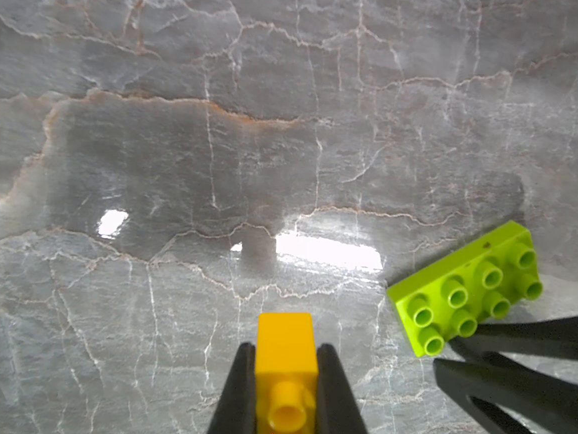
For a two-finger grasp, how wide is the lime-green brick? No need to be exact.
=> 3 cm
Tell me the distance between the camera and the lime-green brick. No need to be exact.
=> 14 cm
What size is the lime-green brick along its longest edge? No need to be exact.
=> 6 cm
